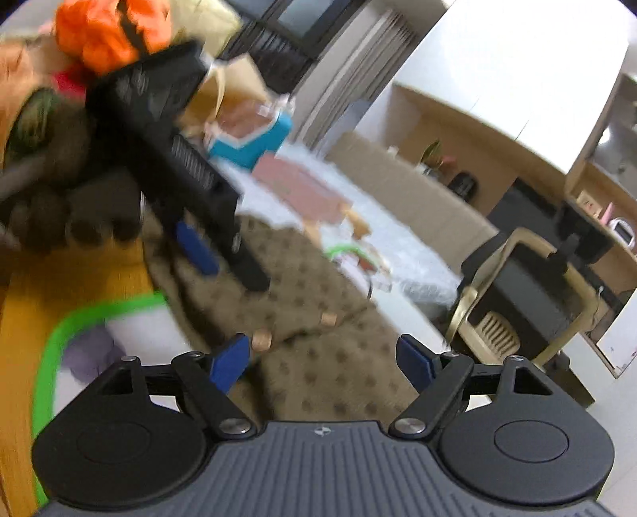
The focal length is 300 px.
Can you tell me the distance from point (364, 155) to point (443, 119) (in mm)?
738

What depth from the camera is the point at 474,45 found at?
1482 millimetres

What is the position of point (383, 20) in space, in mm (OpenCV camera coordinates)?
(591, -2424, 2090)

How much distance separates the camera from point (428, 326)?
48.2 cm

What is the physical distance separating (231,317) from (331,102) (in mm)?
2862

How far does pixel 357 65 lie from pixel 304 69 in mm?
525

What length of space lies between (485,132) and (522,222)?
2.079 feet

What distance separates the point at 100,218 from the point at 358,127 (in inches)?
89.43

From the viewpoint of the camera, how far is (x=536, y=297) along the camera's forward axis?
36.32 inches

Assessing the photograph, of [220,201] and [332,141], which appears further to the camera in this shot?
[332,141]

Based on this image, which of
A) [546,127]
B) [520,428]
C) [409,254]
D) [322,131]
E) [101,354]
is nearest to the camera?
[520,428]

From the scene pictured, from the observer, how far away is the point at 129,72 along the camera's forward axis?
106 mm

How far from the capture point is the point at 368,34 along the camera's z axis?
2.176 m

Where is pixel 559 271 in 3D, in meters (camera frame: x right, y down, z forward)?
(0.835, 0.009, 0.805)

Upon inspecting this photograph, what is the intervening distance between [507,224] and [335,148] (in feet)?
4.469

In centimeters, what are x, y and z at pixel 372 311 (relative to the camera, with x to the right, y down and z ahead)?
(5.5, 4.7, 32.7)

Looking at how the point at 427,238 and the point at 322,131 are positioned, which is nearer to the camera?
the point at 427,238

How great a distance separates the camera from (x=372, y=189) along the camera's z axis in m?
1.854

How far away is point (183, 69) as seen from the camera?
5.41 inches

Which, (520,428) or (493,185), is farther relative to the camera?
(493,185)

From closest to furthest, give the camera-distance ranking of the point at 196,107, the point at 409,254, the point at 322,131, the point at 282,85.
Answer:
1. the point at 196,107
2. the point at 409,254
3. the point at 282,85
4. the point at 322,131

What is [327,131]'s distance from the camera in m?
2.663

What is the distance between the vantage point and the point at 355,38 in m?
2.191
